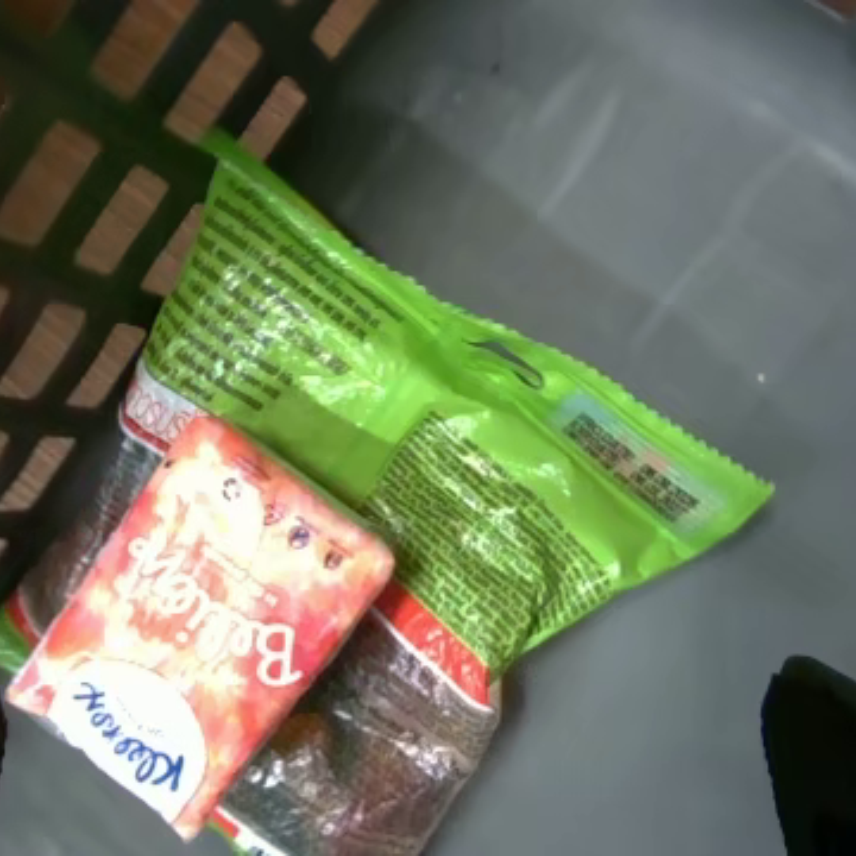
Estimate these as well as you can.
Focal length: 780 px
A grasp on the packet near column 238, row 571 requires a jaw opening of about 2.0 in.
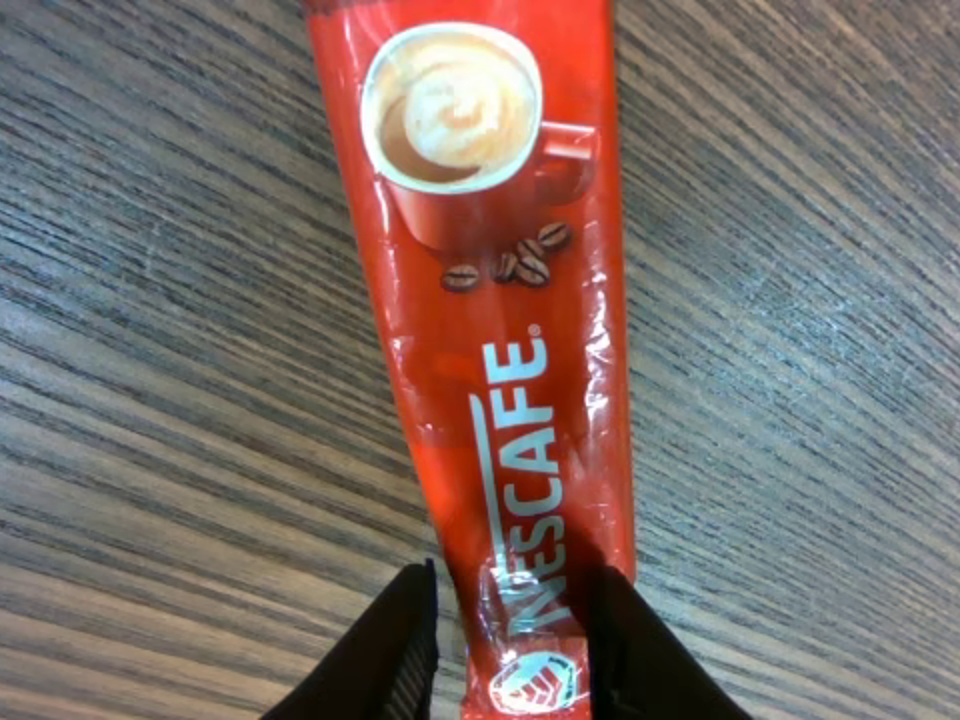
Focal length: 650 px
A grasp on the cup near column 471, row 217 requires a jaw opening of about 0.7 in.
